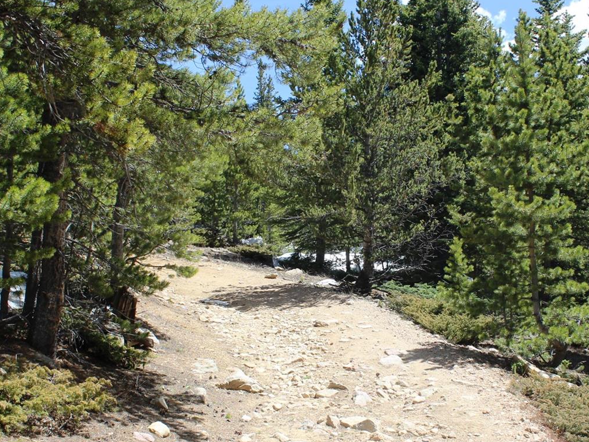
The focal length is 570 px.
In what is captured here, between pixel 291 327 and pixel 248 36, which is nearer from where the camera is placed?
pixel 248 36

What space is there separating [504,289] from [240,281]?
1031 cm

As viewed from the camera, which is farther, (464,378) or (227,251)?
(227,251)

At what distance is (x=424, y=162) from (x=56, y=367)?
1338cm

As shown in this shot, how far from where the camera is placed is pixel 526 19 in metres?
12.6

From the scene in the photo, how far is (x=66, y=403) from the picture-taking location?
6.27 meters

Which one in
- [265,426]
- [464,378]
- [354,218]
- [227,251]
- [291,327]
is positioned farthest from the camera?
[227,251]

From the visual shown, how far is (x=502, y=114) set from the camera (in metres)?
11.4

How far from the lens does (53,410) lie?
6.07m

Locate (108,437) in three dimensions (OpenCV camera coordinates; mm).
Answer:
(-1994, 2341, 6227)

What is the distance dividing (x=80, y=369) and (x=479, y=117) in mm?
14720

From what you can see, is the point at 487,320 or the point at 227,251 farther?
the point at 227,251

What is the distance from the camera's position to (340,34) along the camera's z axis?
18.4 m

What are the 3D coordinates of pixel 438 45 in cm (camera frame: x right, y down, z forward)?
(651, -789, 2582)

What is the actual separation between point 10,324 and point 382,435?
5.24m

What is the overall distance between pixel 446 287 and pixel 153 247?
6.58 metres

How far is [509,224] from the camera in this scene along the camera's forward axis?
34.7ft

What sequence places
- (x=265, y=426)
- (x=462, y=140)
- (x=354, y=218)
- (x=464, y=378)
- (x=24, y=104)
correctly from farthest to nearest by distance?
(x=462, y=140), (x=354, y=218), (x=464, y=378), (x=265, y=426), (x=24, y=104)

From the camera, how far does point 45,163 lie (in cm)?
756

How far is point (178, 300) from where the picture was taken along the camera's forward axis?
14998 millimetres

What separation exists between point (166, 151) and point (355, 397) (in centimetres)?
450

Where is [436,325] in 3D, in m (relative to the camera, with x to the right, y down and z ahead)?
(3.34, 2.46, 13.16)

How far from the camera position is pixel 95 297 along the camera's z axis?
10.0 metres
